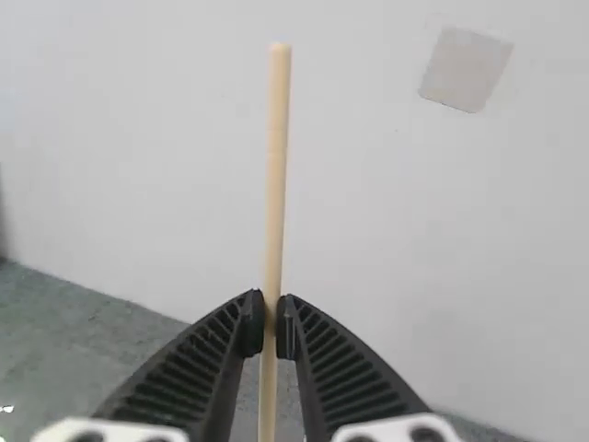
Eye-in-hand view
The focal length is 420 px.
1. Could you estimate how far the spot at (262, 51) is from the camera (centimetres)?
36.6 cm
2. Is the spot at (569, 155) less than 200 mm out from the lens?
nope
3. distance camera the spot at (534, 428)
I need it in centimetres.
45.5 cm
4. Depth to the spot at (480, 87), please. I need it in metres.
0.337 m
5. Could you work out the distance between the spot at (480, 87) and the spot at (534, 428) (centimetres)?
37.3 cm
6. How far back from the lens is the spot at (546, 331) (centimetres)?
40.2 cm
